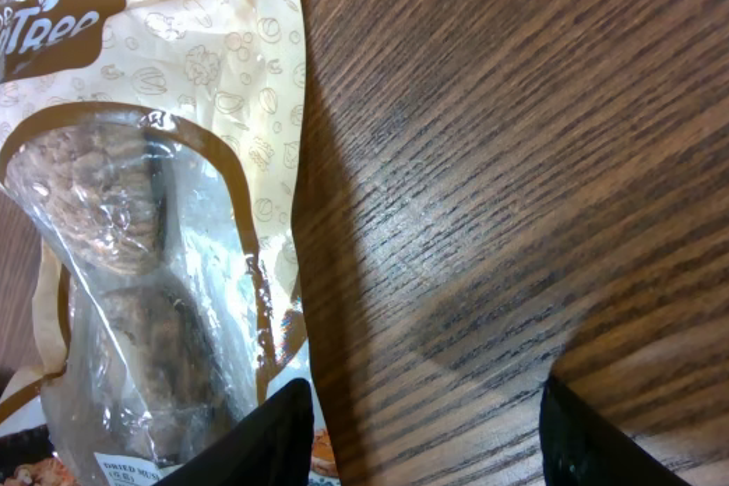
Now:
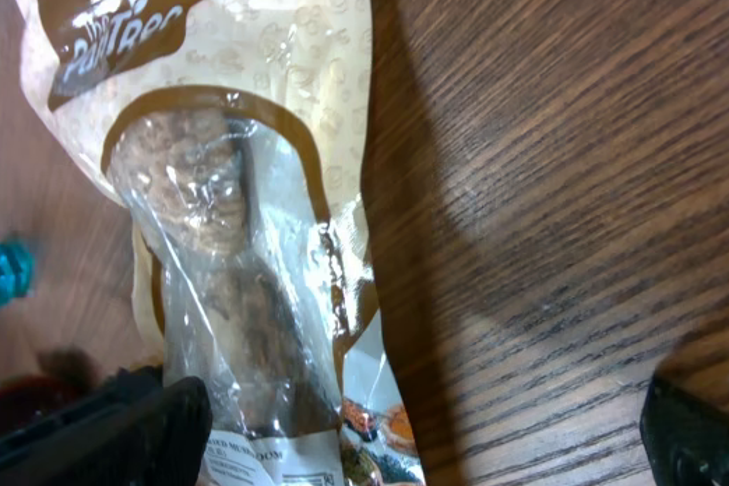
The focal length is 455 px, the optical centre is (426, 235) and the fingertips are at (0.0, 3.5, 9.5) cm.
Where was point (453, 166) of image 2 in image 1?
[362, 161]
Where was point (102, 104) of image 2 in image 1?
[0, 108]
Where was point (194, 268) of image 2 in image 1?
[98, 286]
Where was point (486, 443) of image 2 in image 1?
[417, 447]
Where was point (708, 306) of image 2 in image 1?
[616, 296]
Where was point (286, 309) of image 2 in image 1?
[206, 334]
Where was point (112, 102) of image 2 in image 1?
[12, 109]
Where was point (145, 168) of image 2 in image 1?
[44, 179]
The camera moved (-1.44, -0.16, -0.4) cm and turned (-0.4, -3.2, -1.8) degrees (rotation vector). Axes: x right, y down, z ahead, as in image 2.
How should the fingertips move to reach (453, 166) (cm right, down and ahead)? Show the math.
Match in image 1: (362, 161)
Lens distortion: small
Without the rotation = (362, 161) rotated by (0.4, 3.2, 1.8) degrees = (390, 157)
Shift in x = 390 - 453 = -63 px
Pixels from centre = 390 - 426 = -36 px
Depth = (focal length × move right - pixels from centre × move ahead) / shift = (455 × (-1.44) - (-36) × (-0.4)) / (-63) = (-655.2 - 14.4) / (-63) = -669.6 / (-63) = 10.6 cm
Right of the camera = (x - centre x) × depth / focal length = (453 - 426) × 10.6 / 455 = 0.6 cm
Down from the camera = (y - centre y) × depth / focal length = (166 - 235) × 10.6 / 455 = -1.6 cm
Offset = (right, down, depth) - fingertips = (0.6, -1.6, 10.6) - (0.0, 3.5, 9.5) = (0.6, -5.1, 1.1) cm
Between the fingers? no
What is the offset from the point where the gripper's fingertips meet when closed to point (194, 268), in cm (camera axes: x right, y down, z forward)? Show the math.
Match in image 1: (98, 286)
Lens distortion: small
Without the rotation = (98, 286) rotated by (0.4, 3.2, 1.8) degrees = (134, 271)
Shift in x = 134 - 194 = -60 px
Pixels from centre = 134 - 426 = -292 px
Depth = (focal length × move right - pixels from centre × move ahead) / shift = (455 × (-1.44) - (-292) × (-0.4)) / (-60) = (-655.2 - 116.8) / (-60) = -772 / (-60) = 12.9 cm
Right of the camera = (x - centre x) × depth / focal length = (194 - 426) × 12.9 / 455 = -6.6 cm
Down from the camera = (y - centre y) × depth / focal length = (268 - 235) × 12.9 / 455 = 0.9 cm
Offset = (right, down, depth) - fingertips = (-6.6, 0.9, 12.9) - (0.0, 3.5, 9.5) = (-6.6, -2.6, 3.4) cm
Between the fingers? no
